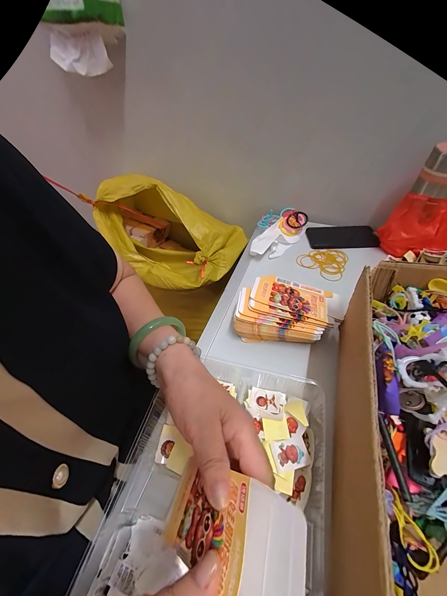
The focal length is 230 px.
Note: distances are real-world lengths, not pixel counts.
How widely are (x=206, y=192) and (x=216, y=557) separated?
0.858m

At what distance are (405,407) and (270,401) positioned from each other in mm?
147

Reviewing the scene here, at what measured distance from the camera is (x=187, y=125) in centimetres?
67.6

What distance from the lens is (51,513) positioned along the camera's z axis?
0.192 metres

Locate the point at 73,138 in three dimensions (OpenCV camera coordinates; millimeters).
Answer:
(-450, -480, 706)

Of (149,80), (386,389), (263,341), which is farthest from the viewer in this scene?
(149,80)

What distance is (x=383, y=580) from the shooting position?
5.19 inches

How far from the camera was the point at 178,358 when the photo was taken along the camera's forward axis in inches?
9.31

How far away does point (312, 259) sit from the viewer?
0.529m

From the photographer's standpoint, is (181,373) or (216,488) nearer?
(216,488)

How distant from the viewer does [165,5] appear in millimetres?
424

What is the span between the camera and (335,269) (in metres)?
0.506

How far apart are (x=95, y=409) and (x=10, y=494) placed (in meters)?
0.123

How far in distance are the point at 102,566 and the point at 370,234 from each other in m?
0.691

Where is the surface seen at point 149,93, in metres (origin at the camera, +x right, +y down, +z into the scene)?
(-0.180, -0.496, 0.568)

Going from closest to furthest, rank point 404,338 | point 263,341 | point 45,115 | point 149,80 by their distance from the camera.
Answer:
point 404,338
point 263,341
point 149,80
point 45,115

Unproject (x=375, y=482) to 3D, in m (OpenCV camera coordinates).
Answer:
(0.103, 0.125, 0.159)

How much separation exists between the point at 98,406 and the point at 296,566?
0.251 metres

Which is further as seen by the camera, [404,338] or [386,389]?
[404,338]

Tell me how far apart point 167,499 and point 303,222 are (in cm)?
59.5

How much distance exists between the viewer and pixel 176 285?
0.597m

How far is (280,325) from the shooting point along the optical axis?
1.154 feet

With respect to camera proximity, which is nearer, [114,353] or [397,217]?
[114,353]
